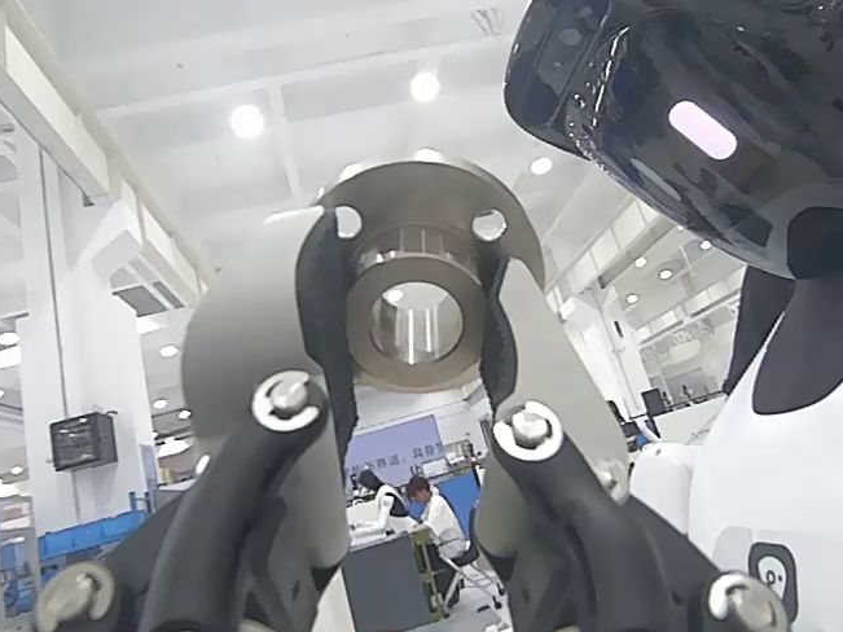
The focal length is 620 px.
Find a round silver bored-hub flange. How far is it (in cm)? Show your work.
Location: (413, 253)
Opposite edges: (417, 158), (462, 380)
Span in the image = √((462 - 417)² + (380 - 158)²) = 227 px
Physical span ≈ 5.1 cm
Depth = focal length · physical span / span in the image = 620 · 5.1 / 227 = 13.9 cm
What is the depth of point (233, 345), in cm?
10.3
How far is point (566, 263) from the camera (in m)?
9.01
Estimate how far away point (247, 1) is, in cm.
537.3
